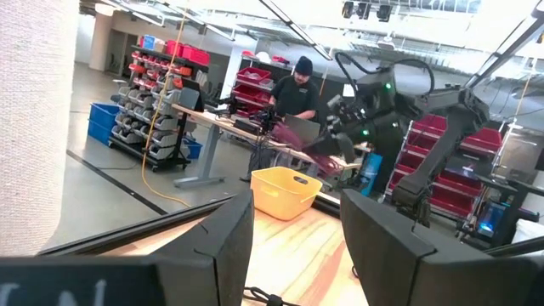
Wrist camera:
Q: Please report the distance between the lens and the spot at 212,127. Use m. Reply in plain English.
A: Estimated at 2.91 m.
Q: Order the spot at 524,156 and the spot at 138,246 by distance to the camera: which is closest? Reply in plain English.
A: Looks like the spot at 138,246.
Q: distance camera the spot at 232,269
Use m. Reply in plain English.
A: It's roughly 0.07 m from the lens.
Q: In this image, which is closer: the spot at 464,73 or the spot at 233,224? Reply in plain English.
A: the spot at 233,224
Q: What depth does the camera see the spot at 483,217 at, in m? Reply in plain English.
A: It's roughly 3.42 m from the lens.
Q: Please give distance of the spot at 138,246 from the spot at 232,269. Use m. Reply in plain English.
A: Somewhere around 0.41 m.
